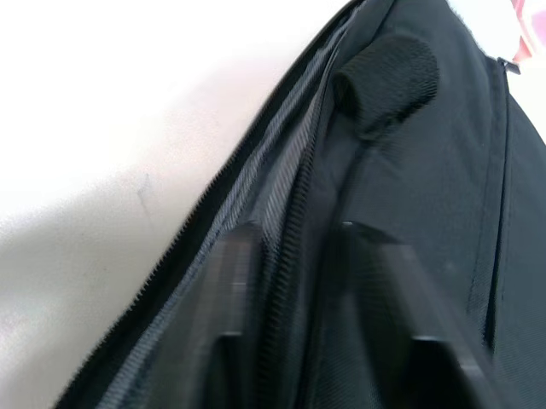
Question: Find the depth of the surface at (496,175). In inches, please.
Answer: 6.4 in.

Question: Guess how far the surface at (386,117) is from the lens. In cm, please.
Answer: 12.6 cm.

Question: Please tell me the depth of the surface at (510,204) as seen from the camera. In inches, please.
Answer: 6.2 in.

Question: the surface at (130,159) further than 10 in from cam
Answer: No.

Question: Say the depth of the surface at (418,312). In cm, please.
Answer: 6.2 cm.

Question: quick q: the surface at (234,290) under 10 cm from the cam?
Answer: Yes.

